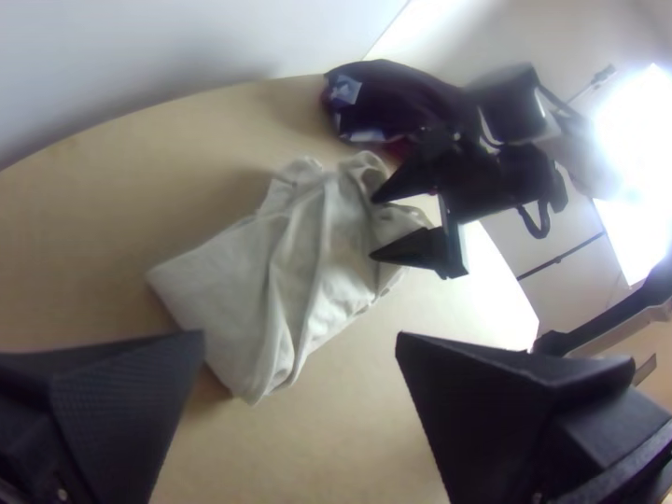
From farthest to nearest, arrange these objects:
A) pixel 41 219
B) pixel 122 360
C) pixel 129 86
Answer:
pixel 129 86 → pixel 41 219 → pixel 122 360

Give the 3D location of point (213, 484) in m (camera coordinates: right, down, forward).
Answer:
(-0.102, 0.207, 0.214)

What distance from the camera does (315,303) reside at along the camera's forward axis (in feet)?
0.95

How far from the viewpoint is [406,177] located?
348 mm

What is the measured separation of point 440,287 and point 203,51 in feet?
1.88

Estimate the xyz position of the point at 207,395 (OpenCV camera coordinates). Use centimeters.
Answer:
(-11.2, 12.9, 25.1)

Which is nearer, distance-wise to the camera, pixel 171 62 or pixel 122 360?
pixel 122 360

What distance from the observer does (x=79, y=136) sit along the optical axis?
10.66 inches

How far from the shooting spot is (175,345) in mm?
80

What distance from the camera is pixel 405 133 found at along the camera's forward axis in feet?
1.63

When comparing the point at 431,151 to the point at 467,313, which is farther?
the point at 467,313

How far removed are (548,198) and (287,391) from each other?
311 mm

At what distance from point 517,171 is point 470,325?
0.32 meters

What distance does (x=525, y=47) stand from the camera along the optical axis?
49.49 inches

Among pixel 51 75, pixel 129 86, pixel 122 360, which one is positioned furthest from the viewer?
pixel 129 86

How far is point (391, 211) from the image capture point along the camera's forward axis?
37.7 cm

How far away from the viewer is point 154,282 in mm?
254

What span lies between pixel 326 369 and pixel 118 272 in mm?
233

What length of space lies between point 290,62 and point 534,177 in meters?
0.65

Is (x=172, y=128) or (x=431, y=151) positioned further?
(x=172, y=128)

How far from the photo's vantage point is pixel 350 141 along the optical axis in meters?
0.53

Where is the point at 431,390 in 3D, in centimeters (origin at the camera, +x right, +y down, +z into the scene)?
(2.9, 4.0, 8.4)

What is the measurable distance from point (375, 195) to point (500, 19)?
5.714 ft
